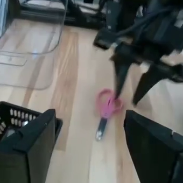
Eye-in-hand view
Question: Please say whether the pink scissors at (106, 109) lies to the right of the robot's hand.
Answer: Yes

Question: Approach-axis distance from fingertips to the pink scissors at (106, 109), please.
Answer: 22.6 cm

